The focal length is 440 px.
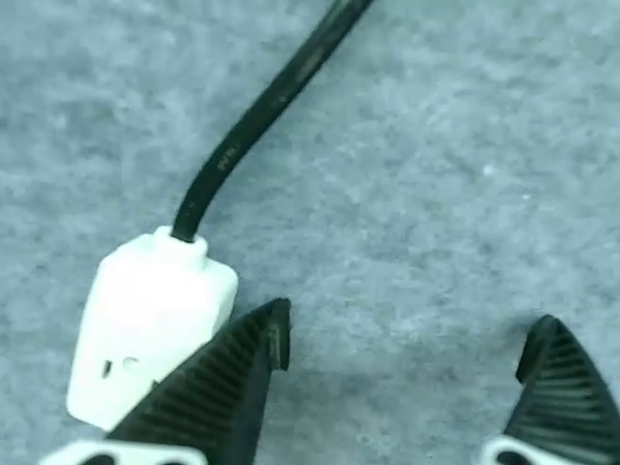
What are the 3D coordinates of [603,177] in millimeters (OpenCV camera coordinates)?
(68, -13, 107)

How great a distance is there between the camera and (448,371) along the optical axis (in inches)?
5.19

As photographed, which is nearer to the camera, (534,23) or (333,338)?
(534,23)

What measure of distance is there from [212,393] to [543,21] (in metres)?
0.10

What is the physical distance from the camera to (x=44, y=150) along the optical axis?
107 millimetres

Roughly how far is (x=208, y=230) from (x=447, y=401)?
0.294 feet

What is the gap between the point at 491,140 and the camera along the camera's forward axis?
0.10 metres

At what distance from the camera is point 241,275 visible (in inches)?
4.71

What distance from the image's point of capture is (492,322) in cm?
12.4

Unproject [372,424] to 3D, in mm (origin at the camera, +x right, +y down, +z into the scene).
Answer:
(16, 62, 141)

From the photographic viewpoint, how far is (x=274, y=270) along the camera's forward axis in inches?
4.69

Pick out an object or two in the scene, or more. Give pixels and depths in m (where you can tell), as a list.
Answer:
- white socket block (146, 330): 0.102 m
- black cable (276, 97)

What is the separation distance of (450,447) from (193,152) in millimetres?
122

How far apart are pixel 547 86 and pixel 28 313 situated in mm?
149

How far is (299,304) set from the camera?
0.405 ft

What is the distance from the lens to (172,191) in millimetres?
110
